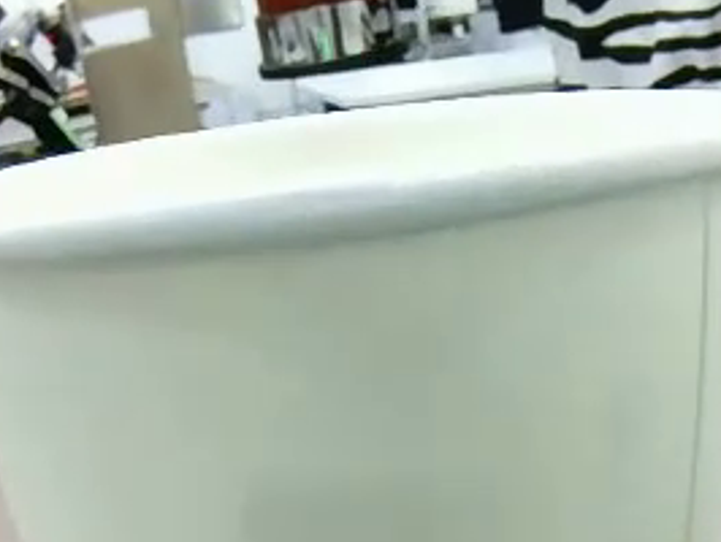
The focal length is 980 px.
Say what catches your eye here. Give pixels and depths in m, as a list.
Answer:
- tall white paper cup [353,537]: 0.066 m

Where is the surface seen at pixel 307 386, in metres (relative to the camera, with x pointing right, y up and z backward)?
(-0.003, -0.007, -0.062)

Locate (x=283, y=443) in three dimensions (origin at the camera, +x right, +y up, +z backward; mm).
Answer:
(-5, -11, -64)

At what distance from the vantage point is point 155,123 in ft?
2.582

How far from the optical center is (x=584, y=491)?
0.068 metres

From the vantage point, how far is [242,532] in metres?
0.067

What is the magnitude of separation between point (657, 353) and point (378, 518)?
2.3cm

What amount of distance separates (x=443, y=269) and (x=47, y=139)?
676 millimetres

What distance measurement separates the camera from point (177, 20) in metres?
0.788

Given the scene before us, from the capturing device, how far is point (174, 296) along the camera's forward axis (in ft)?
0.202

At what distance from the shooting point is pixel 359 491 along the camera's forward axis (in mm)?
65

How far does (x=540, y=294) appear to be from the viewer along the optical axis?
0.205 feet

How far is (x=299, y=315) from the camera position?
61mm
